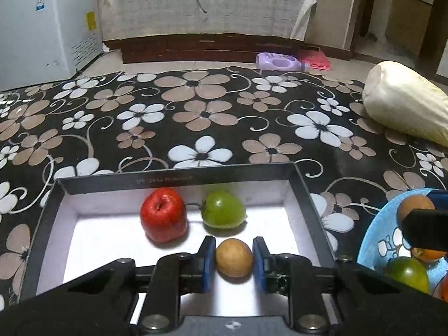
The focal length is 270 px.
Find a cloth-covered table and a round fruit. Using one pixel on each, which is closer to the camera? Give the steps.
Cloth-covered table: at (200, 114), depth: about 30.0 cm
Round fruit: at (223, 208), depth: about 17.7 cm
Depths: 17.7 < 30.0
Closer to the camera: round fruit
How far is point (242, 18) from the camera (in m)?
1.362
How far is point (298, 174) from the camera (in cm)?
17.6
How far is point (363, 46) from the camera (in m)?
2.298
